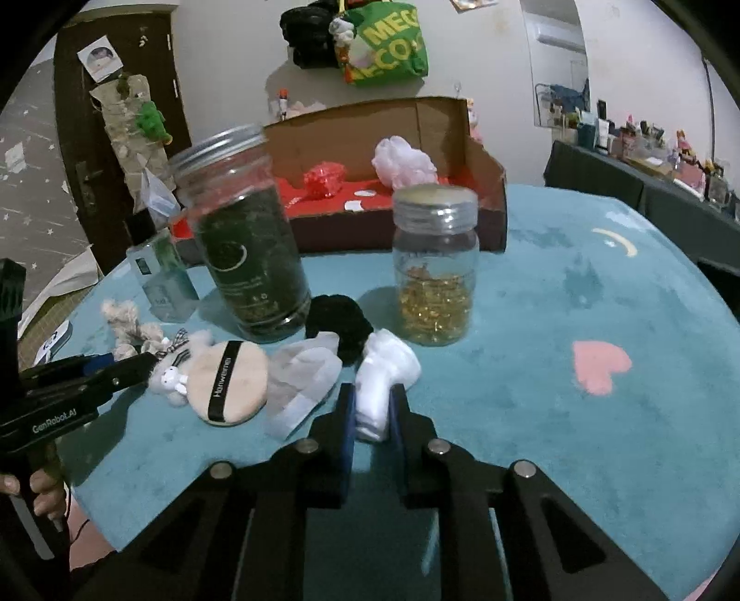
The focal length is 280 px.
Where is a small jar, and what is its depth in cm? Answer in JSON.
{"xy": [435, 241], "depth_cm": 11.8}
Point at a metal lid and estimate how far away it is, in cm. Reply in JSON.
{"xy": [230, 143], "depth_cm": 10.2}
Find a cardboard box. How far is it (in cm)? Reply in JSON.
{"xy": [342, 134], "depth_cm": 39.1}
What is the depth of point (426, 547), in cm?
7.9
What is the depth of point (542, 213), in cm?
28.5
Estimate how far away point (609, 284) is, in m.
0.172
